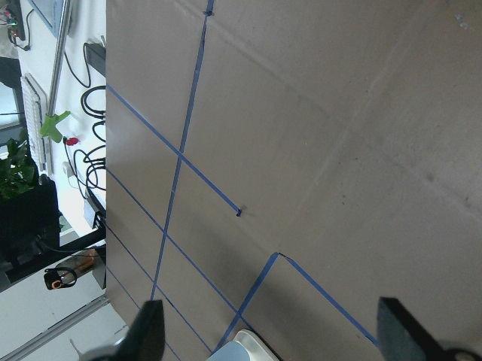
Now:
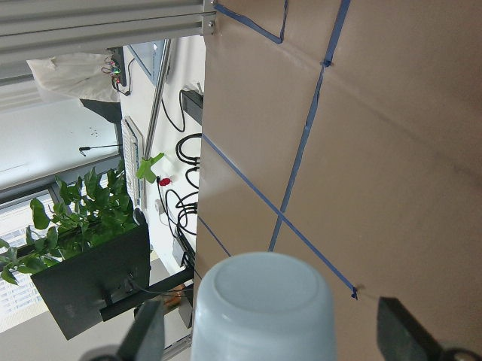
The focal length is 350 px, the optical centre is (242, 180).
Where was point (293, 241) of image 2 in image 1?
[191, 177]
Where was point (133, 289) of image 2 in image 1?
[42, 251]
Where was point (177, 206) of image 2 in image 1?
[84, 161]
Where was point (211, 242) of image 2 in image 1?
[120, 193]
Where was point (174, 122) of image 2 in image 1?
[79, 77]
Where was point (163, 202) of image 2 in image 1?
[72, 164]
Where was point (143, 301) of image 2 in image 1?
[54, 261]
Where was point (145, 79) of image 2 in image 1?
[46, 31]
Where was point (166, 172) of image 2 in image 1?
[72, 132]
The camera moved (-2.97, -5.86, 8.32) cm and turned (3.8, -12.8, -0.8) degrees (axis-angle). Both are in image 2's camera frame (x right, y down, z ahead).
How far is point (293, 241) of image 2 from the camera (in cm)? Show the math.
Match in image 1: (191, 177)
Lens distortion: small
Without the rotation = (191, 177) rotated by (-3.8, 12.8, 0.8) degrees = (269, 200)
Disparity in y = 200 − 241 = -41 px
Pixels from centre = 200 − 180 = 20 px
Depth = (focal length × move down − pixels from centre × move ahead) / disparity = (350 × (-5.86) − 20 × 8.32) / (-41) = (-2051 − 166.4) / (-41) = -2217.4 / (-41) = 54.1 cm
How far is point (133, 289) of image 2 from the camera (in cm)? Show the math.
Match in image 1: (42, 251)
Lens distortion: small
Without the rotation = (42, 251) rotated by (-3.8, 12.8, 0.8) degrees = (132, 266)
Disparity in y = 266 − 289 = -23 px
Pixels from centre = 266 − 180 = 86 px
Depth = (focal length × move down − pixels from centre × move ahead) / disparity = (350 × (-5.86) − 86 × 8.32) / (-23) = (-2051 − 715.52) / (-23) = -2766.52 / (-23) = 120.3 cm
